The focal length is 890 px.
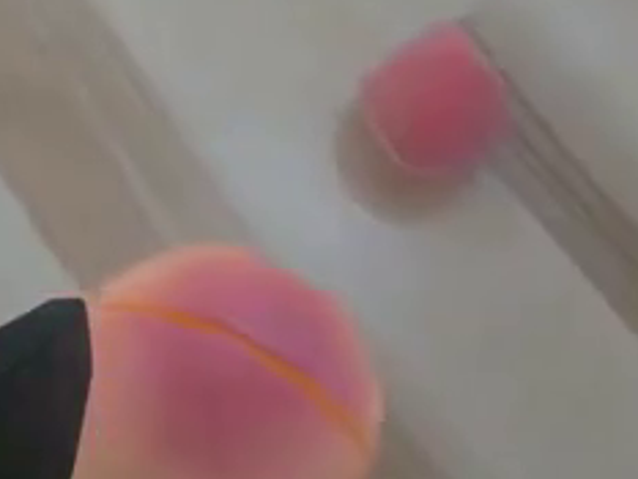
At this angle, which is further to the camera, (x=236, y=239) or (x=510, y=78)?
(x=510, y=78)

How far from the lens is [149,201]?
0.183 m

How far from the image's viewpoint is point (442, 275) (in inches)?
7.52

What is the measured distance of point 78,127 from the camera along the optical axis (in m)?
0.186

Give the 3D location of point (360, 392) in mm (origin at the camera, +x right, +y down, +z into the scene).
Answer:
(6, 23, 139)

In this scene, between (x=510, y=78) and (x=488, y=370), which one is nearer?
(x=488, y=370)

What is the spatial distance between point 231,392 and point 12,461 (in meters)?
0.046

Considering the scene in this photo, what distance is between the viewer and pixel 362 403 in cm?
13.9

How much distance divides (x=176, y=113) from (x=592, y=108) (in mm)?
100

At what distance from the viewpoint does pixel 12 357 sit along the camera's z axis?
0.285ft

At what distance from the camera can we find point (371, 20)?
0.692 feet

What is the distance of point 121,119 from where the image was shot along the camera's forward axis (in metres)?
0.188

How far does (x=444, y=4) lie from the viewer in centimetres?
21.7

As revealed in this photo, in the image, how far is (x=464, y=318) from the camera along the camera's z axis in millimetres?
188

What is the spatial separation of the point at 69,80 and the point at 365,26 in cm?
7.0

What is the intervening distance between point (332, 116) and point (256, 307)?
0.255 ft

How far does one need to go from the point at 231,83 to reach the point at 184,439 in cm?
9.3

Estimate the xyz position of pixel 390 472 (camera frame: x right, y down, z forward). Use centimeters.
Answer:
(1.4, 4.4, 17.4)

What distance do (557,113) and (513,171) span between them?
2.1 cm

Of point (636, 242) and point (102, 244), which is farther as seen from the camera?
point (636, 242)

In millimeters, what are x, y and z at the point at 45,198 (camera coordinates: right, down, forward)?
(-55, -8, 179)
